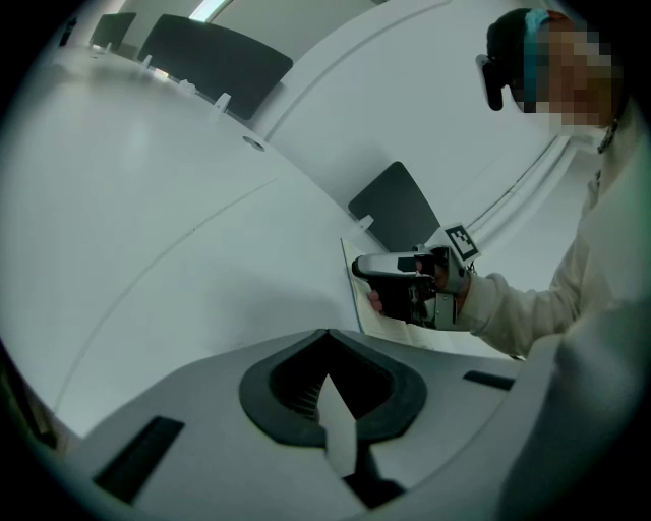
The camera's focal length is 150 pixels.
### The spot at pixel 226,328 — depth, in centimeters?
Depth: 9.5cm.

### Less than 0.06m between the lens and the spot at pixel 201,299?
no

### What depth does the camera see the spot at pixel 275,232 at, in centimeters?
The depth is 20.6cm.

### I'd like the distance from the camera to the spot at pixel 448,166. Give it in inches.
Approximately 20.3in.

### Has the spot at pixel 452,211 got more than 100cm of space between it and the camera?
no

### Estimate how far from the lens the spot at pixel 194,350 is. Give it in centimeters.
Around 7.3cm.

